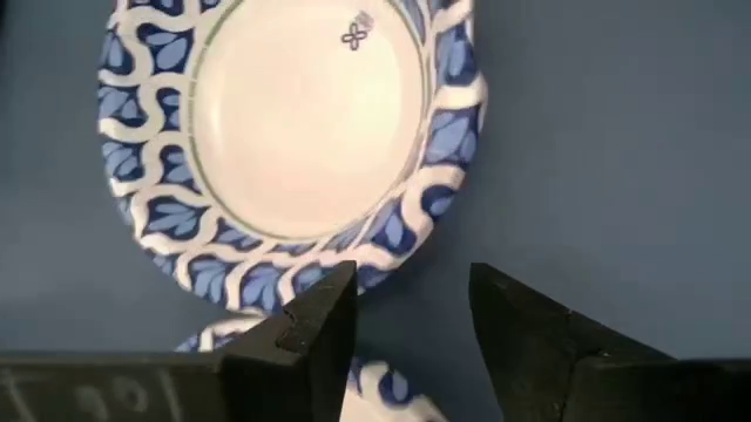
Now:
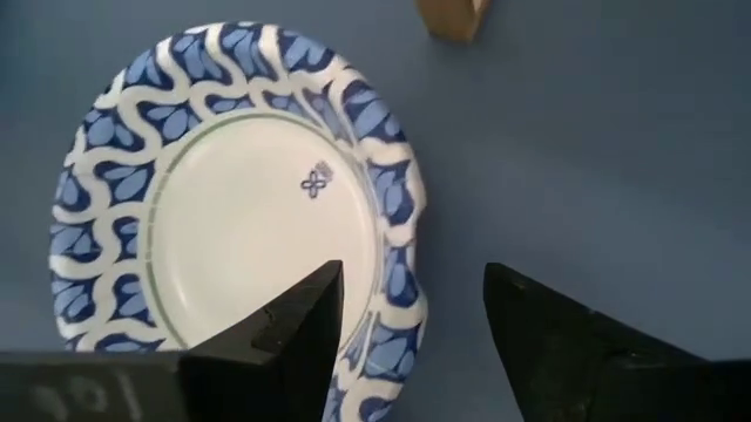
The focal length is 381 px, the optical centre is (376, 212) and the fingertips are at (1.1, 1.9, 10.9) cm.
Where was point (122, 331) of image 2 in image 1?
[170, 194]
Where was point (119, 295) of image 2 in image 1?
[165, 163]
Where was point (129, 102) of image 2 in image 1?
out of view
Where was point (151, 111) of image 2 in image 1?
out of view
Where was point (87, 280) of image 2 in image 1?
[135, 144]
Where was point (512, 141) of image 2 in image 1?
out of view
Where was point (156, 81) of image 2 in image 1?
out of view
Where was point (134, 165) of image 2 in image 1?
[174, 32]
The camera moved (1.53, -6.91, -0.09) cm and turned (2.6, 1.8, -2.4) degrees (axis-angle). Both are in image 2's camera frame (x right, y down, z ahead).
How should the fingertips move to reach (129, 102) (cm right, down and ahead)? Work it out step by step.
Match in image 1: out of view, so can't triangulate
Estimated depth ≈ 17.2 cm
Right of the camera ≈ -11.3 cm
Down from the camera ≈ -5.0 cm
From the fingertips = (right, down, depth) - fingertips = (-11.3, -5.0, 17.2) - (1.1, 1.9, 10.9) = (-12.4, -6.9, 6.3) cm
Is that point where the fingertips would close? no
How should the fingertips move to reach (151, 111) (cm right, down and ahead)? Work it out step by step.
Match in image 1: out of view, so can't triangulate
Estimated depth ≈ 17.7 cm
Right of the camera = (x - centre x) · depth / focal length = (151 - 376) · 17.7 / 381 = -10.5 cm
Down from the camera = (y - centre y) · depth / focal length = (111 - 212) · 17.7 / 381 = -4.7 cm
From the fingertips = (right, down, depth) - fingertips = (-10.5, -4.7, 17.7) - (1.1, 1.9, 10.9) = (-11.6, -6.6, 6.8) cm
Is that point where the fingertips would close? no
